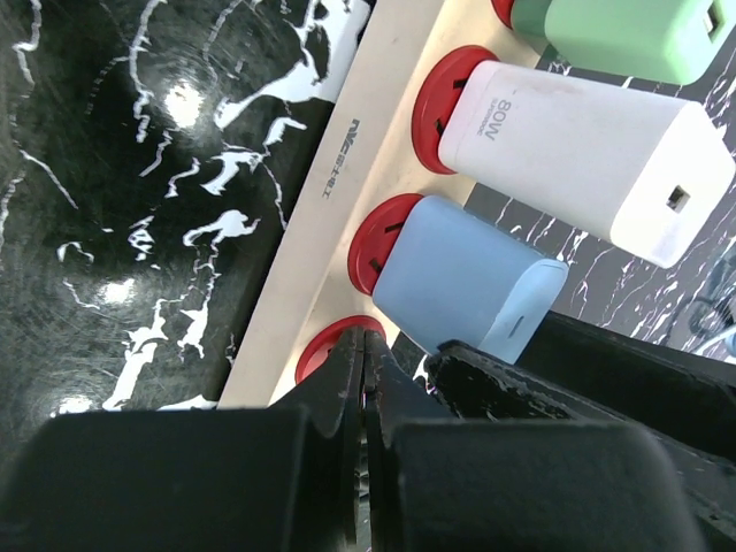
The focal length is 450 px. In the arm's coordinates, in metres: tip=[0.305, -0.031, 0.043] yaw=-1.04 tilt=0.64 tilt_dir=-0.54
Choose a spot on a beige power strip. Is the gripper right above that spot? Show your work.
Beige power strip: at (307, 293)
Spot straight below the gripper: (313, 286)
Error right in the image: about -0.015 m
Error up in the image: about 0.017 m
Image right, in the arm's axes = (cos(yaw), sin(yaw)) = (cos(-1.04), sin(-1.04)) = (0.506, -0.862)
Image up, in the arm's axes = (-sin(yaw), cos(yaw)) = (0.862, 0.506)
Move = error right * image right + error up * image up = -0.015 * (0.506, -0.862) + 0.017 * (0.862, 0.506) = (0.007, 0.022) m
Goal = tip + move = (0.305, -0.031) + (0.007, 0.022) = (0.312, -0.009) m
Distance to move = sqrt(0.007^2 + 0.022^2) = 0.023 m
Lined up (within 0.02 m)? 0.023 >= 0.02, so no
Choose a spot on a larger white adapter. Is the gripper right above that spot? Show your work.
Larger white adapter: at (629, 166)
Spot straight below the gripper: (313, 286)
Error right in the image: about 0.033 m
Error up in the image: about 0.068 m
Image right, in the arm's axes = (cos(yaw), sin(yaw)) = (cos(-1.04), sin(-1.04)) = (0.506, -0.862)
Image up, in the arm's axes = (-sin(yaw), cos(yaw)) = (0.862, 0.506)
Move = error right * image right + error up * image up = 0.033 * (0.506, -0.862) + 0.068 * (0.862, 0.506) = (0.075, 0.006) m
Goal = tip + move = (0.305, -0.031) + (0.075, 0.006) = (0.380, -0.025) m
Distance to move = sqrt(0.075^2 + 0.006^2) = 0.075 m
Lined up (within 0.02 m)? 0.075 >= 0.02, so no
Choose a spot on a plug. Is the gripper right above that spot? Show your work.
Plug: at (665, 40)
Spot straight below the gripper: (313, 286)
Error right in the image: about 0.048 m
Error up in the image: about 0.090 m
Image right, in the arm's axes = (cos(yaw), sin(yaw)) = (cos(-1.04), sin(-1.04)) = (0.506, -0.862)
Image up, in the arm's axes = (-sin(yaw), cos(yaw)) = (0.862, 0.506)
Move = error right * image right + error up * image up = 0.048 * (0.506, -0.862) + 0.090 * (0.862, 0.506) = (0.102, 0.004) m
Goal = tip + move = (0.305, -0.031) + (0.102, 0.004) = (0.407, -0.027) m
Distance to move = sqrt(0.102^2 + 0.004^2) = 0.102 m
Lined up (within 0.02 m)? 0.102 >= 0.02, so no
